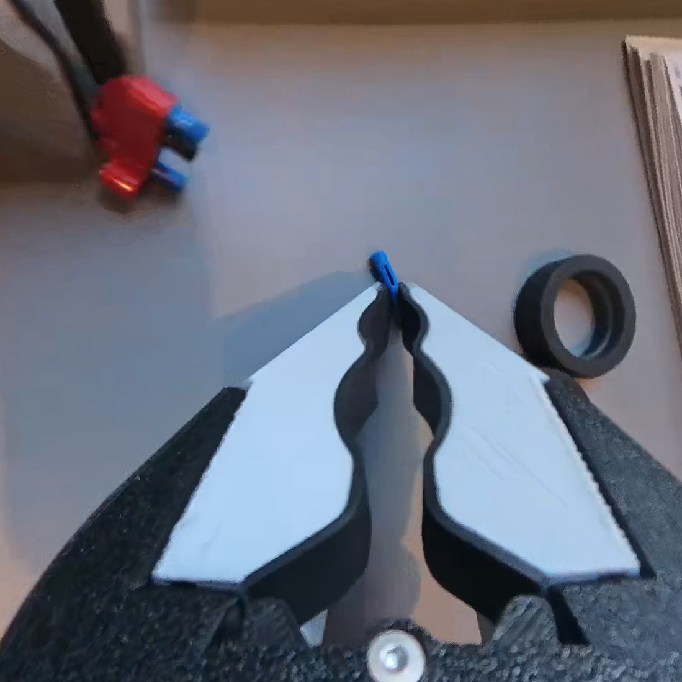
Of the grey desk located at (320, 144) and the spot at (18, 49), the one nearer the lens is the spot at (18, 49).
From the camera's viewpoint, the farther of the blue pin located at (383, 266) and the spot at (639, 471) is the blue pin located at (383, 266).
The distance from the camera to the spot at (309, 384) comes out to 0.098 m.
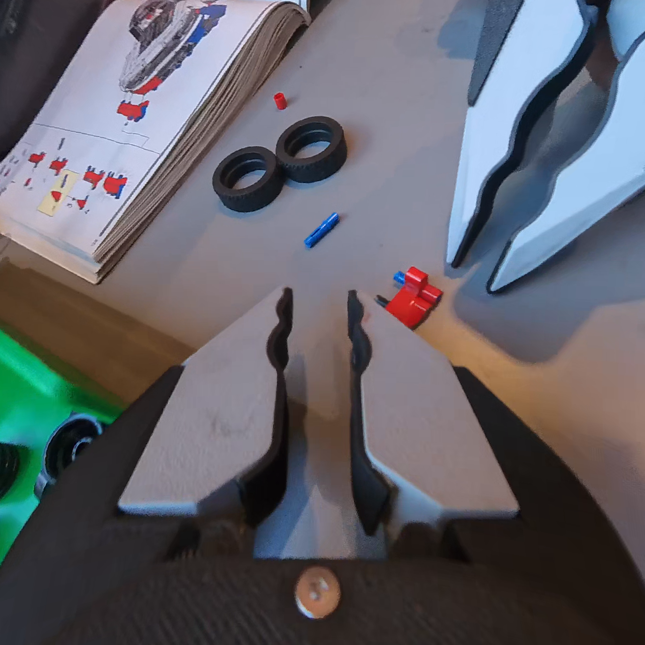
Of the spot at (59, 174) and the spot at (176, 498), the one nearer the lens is the spot at (176, 498).
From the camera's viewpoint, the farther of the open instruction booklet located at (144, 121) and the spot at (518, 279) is the open instruction booklet located at (144, 121).
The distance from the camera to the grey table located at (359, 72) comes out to 0.269 m.
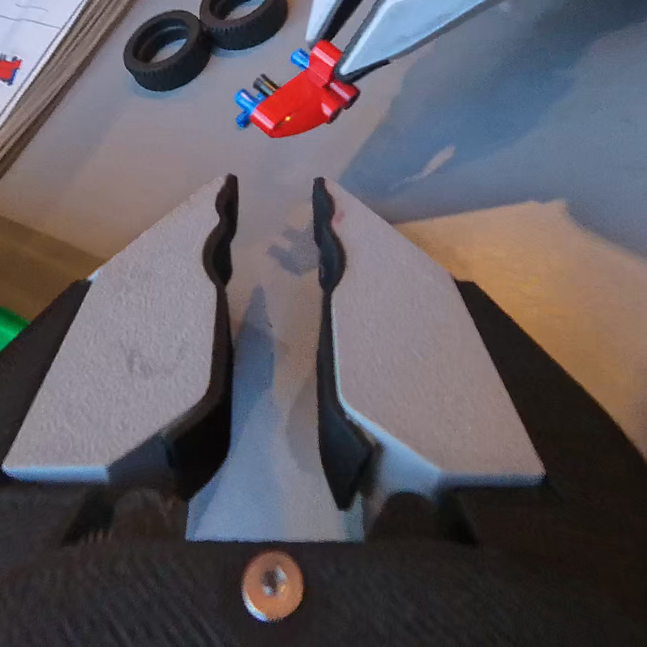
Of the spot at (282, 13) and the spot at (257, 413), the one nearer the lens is the spot at (257, 413).
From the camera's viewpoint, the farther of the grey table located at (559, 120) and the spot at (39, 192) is the spot at (39, 192).
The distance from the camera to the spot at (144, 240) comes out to 0.100 m.
